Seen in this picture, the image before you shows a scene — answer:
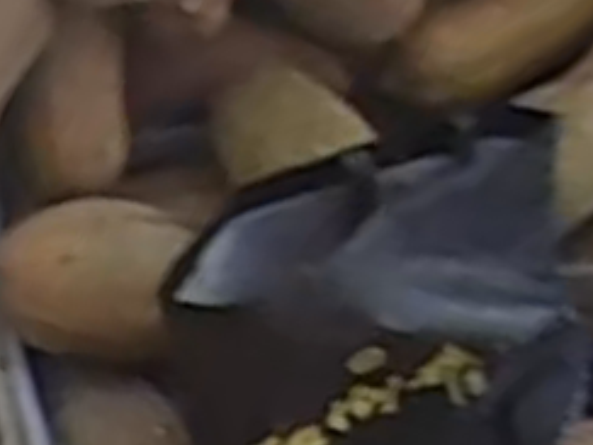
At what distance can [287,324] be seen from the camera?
1.14m

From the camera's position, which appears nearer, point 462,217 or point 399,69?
point 462,217

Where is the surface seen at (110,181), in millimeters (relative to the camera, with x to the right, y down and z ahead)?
(-162, -36, 1418)

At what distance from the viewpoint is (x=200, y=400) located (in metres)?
1.29

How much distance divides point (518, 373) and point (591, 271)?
0.882ft

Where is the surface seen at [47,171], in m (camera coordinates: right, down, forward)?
(-0.213, -0.044, 1.383)

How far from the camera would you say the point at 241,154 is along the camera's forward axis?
1.37m

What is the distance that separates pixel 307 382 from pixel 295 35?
13.11 inches

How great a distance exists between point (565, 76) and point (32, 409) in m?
0.53

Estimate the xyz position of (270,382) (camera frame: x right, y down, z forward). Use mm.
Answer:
(-20, 122, 1243)

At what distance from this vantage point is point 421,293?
117.5 centimetres

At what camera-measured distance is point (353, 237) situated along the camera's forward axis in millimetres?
1158

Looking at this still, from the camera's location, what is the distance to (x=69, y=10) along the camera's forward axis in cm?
132.3

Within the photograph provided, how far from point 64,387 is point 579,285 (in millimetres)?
485

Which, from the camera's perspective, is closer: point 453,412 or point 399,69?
point 453,412

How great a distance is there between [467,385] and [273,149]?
0.865 feet

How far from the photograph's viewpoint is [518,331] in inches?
49.16

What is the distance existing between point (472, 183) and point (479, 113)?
0.05m

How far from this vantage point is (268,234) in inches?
46.99

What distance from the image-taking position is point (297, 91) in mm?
1379
